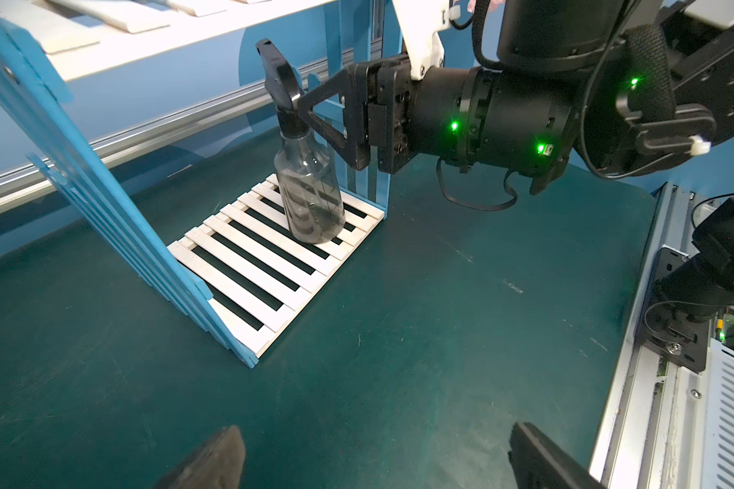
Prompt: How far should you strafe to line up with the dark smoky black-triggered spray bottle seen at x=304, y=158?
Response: 3.1 inches to the left, approximately.

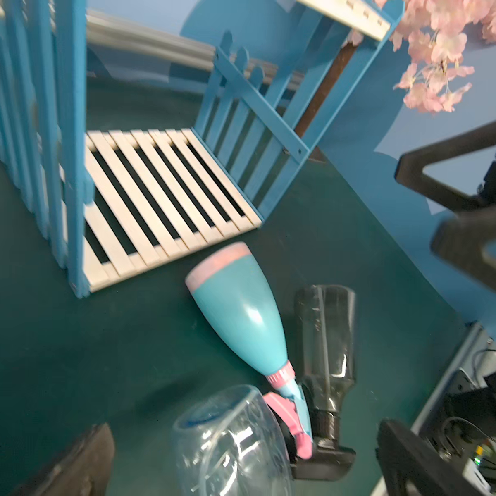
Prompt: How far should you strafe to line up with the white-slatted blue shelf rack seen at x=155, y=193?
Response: 4.7 inches to the left, approximately.

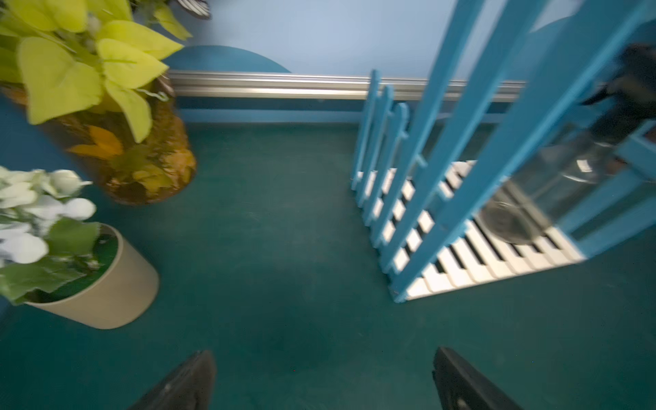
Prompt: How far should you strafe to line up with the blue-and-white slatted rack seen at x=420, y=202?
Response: 3.2 inches to the right, approximately.

